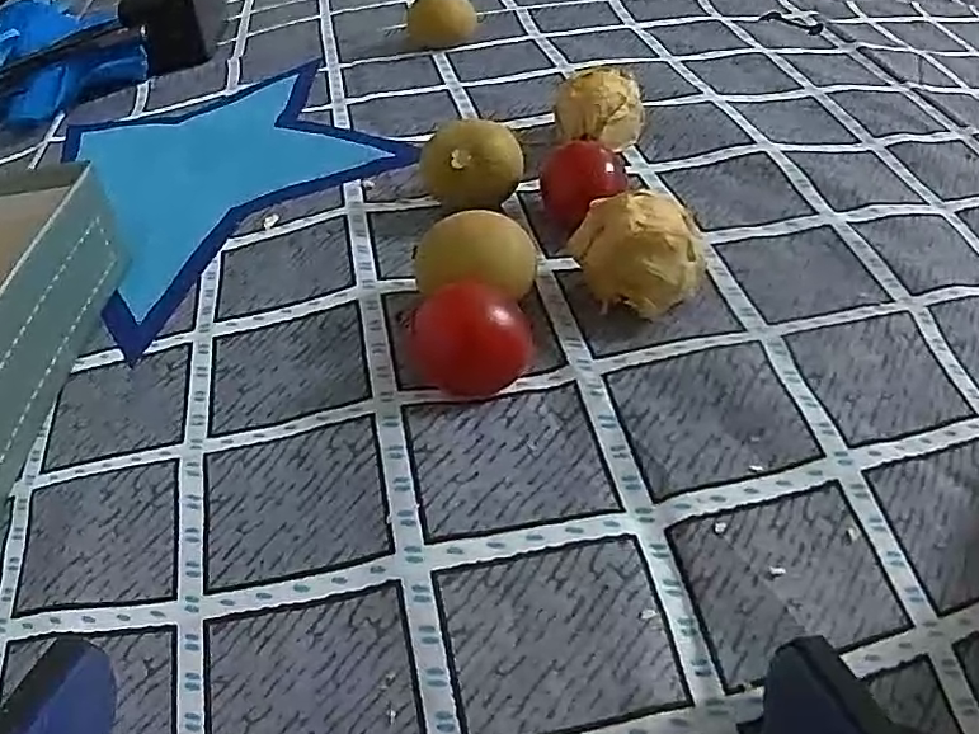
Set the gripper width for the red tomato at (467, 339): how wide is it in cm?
2.4cm.
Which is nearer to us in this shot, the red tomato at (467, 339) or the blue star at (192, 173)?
The red tomato.
